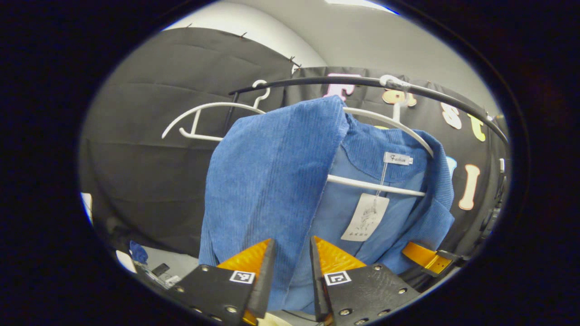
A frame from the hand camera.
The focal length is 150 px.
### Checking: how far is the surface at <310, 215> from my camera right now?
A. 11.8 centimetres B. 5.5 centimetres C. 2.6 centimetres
A. 11.8 centimetres

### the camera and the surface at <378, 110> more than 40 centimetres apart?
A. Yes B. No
A. Yes

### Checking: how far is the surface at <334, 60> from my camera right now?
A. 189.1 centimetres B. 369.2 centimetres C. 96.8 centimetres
A. 189.1 centimetres

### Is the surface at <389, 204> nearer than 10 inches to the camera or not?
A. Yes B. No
A. Yes

